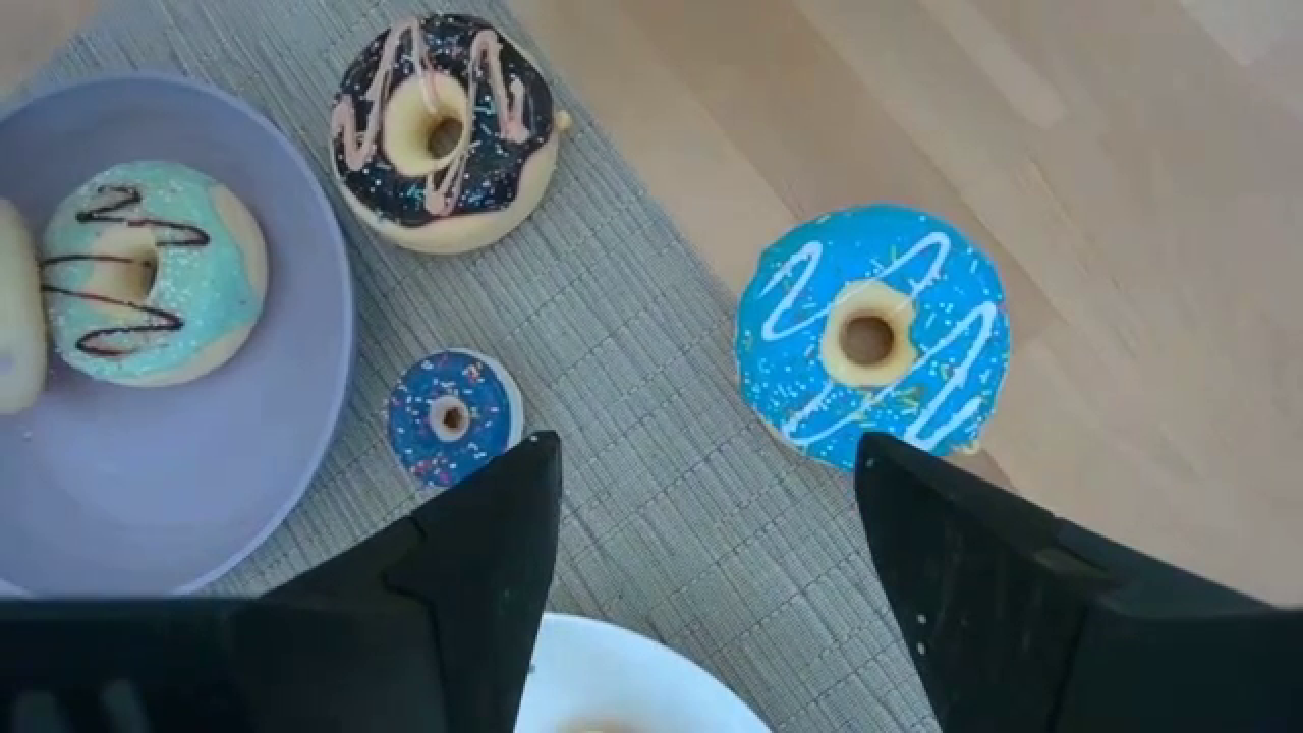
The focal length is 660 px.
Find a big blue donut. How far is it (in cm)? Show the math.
Location: (872, 334)
Endpoints: (735, 356), (1007, 315)
Span in pixels = √((1007 - 735)² + (356 - 315)²) = 275 px
Actual span ≈ 8.1 cm
Distance = focal length · actual span / span in pixels = 660 · 8.1 / 275 = 19.4 cm
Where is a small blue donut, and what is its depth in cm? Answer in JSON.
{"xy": [452, 416], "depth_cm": 23.4}
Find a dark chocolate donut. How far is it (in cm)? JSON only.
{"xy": [442, 133], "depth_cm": 24.7}
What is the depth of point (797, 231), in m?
0.21
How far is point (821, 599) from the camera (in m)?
0.22
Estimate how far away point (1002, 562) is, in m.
0.07
